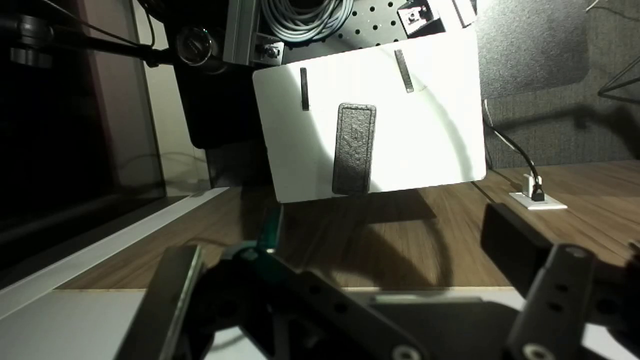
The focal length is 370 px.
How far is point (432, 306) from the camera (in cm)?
9.4
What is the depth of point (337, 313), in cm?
8.2
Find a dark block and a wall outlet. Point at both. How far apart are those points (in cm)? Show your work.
Dark block: at (354, 150), depth ≈ 51.1 cm
Wall outlet: at (551, 203), depth ≈ 92.4 cm
Difference across the image ≈ 54.4 cm
Depth difference = 92.4 − 51.1 = 41.3 cm
Distance = √(difference across the image² + depth difference²) = √(54.4² + 41.3²) = 68.3 cm
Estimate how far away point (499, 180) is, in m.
1.231
